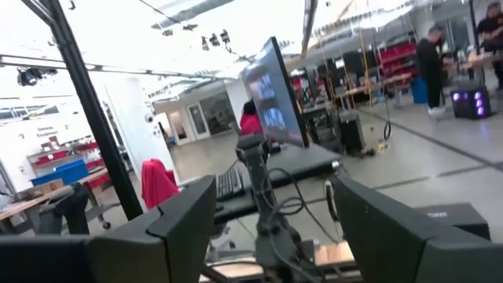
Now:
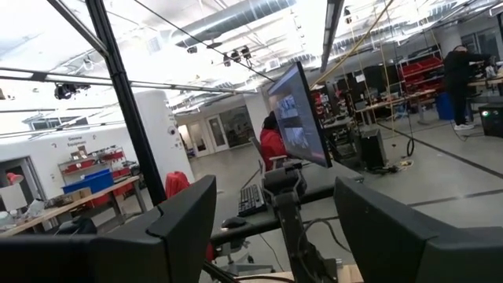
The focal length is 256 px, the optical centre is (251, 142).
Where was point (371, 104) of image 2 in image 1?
[350, 89]
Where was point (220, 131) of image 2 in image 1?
[201, 119]
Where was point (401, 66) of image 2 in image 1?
[379, 51]
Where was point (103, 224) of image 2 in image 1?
hidden
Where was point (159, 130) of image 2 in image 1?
[135, 118]
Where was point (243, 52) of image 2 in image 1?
[222, 36]
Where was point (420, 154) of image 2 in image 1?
[396, 137]
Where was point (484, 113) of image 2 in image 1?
[455, 96]
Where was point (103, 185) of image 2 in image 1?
[76, 176]
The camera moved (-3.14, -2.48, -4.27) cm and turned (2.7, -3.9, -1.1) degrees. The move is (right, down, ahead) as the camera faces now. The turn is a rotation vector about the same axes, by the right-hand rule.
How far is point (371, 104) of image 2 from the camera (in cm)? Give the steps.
Match in image 1: (350, 89)
Lens distortion: small
Corrected for the turn = (350, 89) rotated by (-2.7, 3.9, 1.1) degrees = (371, 102)
Parallax in y = 102 − 104 = -2 px, too small to triangulate
Depth ≈ 537.4 cm
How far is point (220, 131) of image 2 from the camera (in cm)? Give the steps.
Match in image 1: (201, 119)
Lens distortion: small
Corrected for the turn = (201, 119) rotated by (-2.7, 3.9, 1.1) degrees = (219, 131)
Parallax in x = 219 − 220 = -1 px, too small to triangulate
Depth ≈ 543.6 cm
